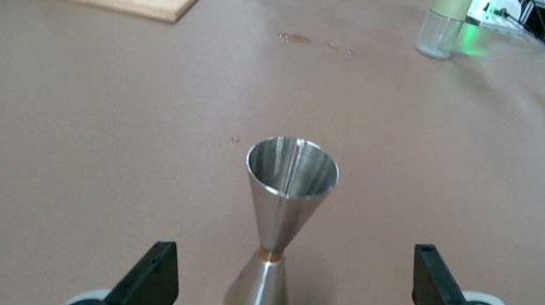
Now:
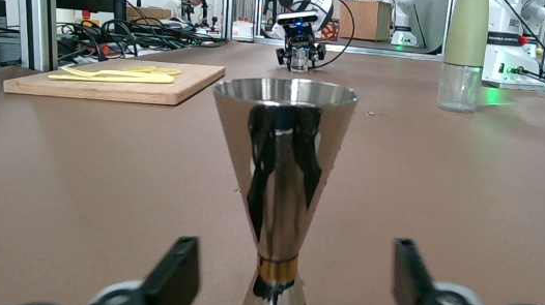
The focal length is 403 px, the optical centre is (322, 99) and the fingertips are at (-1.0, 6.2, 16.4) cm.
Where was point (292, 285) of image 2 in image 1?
[282, 260]
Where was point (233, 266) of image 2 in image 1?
[234, 216]
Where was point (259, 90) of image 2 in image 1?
[273, 161]
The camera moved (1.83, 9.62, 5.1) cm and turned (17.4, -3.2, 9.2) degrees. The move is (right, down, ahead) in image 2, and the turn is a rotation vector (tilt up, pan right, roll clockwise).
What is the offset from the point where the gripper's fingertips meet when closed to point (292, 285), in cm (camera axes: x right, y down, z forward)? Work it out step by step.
Match in image 1: (282, 260)
Lens distortion: small
With the camera's turn undone = (282, 260) rotated by (-17.4, 3.2, -9.2) degrees = (342, 430)
Shift in y = 430 − 285 = 145 px
Pixels from centre = 430 − 99 = 331 px
Depth = (focal length × move down − pixels from centre × move ahead) / shift = (403 × 9.62 − 331 × 5.1) / 145 = (3876.86 − 1688.1) / 145 = 2188.76 / 145 = 15.1 cm
Right of the camera = (x − centre x) × depth / focal length = (292 − 322) × 15.1 / 403 = -1.1 cm
Down from the camera = (y − centre y) × depth / focal length = (285 − 99) × 15.1 / 403 = 7.0 cm
From the fingertips = (right, down, depth) − fingertips = (-1.1, 7.0, 15.1) − (-1.0, 6.2, 16.4) = (-0.1, 0.8, -1.3) cm
Would the fingertips close on that exact spot? yes
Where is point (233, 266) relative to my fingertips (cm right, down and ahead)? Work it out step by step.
Match in image 1: (234, 216)
Lens distortion: small
With the camera's turn undone = (234, 216) rotated by (-17.4, 3.2, -9.2) degrees = (279, 378)
Shift in y = 378 − 266 = 112 px
Pixels from centre = 378 − 99 = 279 px
Depth = (focal length × move down − pixels from centre × move ahead) / shift = (403 × 9.62 − 279 × 5.1) / 112 = (3876.86 − 1422.9) / 112 = 2453.96 / 112 = 21.9 cm
Right of the camera = (x − centre x) × depth / focal length = (233 − 322) × 21.9 / 403 = -4.8 cm
Down from the camera = (y − centre y) × depth / focal length = (266 − 99) × 21.9 / 403 = 9.1 cm
From the fingertips = (right, down, depth) − fingertips = (-4.8, 9.1, 21.9) − (-1.0, 6.2, 16.4) = (-3.8, 2.9, 5.5) cm
Would the fingertips close on that exact spot? no
